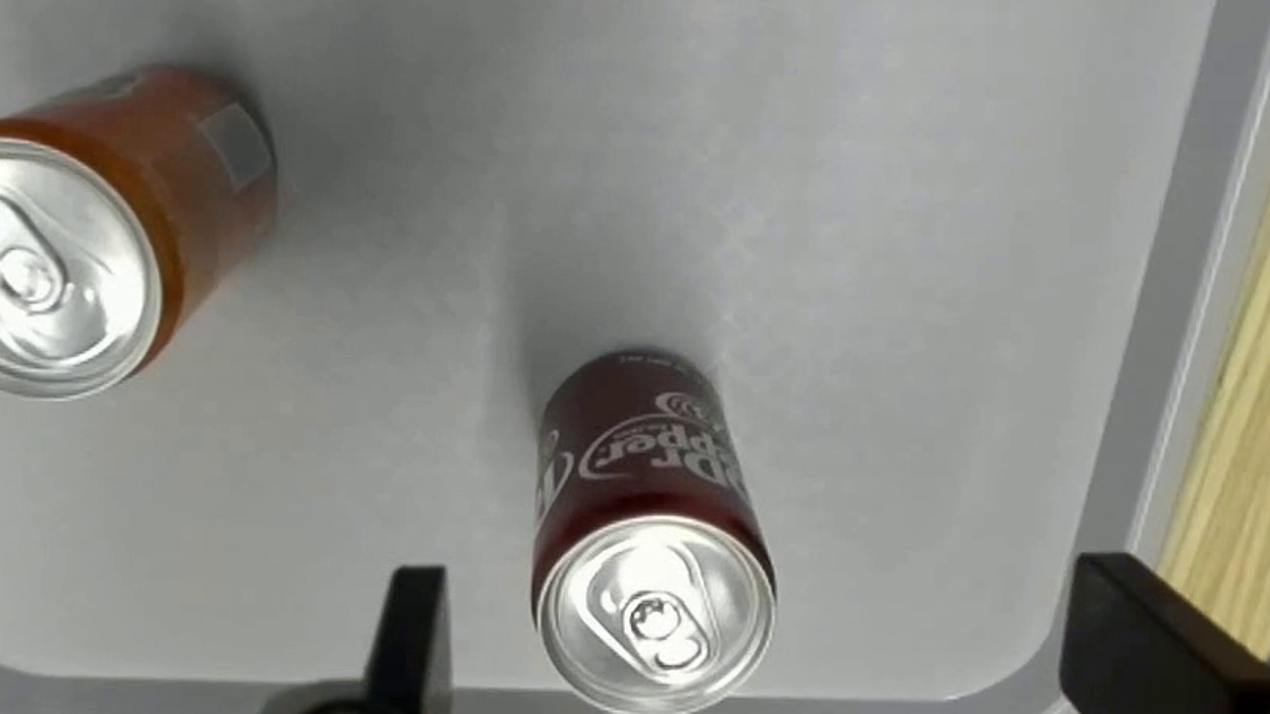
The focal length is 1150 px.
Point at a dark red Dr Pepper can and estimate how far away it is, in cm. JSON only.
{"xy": [653, 581], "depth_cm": 24.2}
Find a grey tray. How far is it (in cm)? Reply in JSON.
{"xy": [850, 156], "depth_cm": 31.7}
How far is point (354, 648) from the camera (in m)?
0.392
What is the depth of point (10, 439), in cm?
36.0
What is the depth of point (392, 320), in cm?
34.1
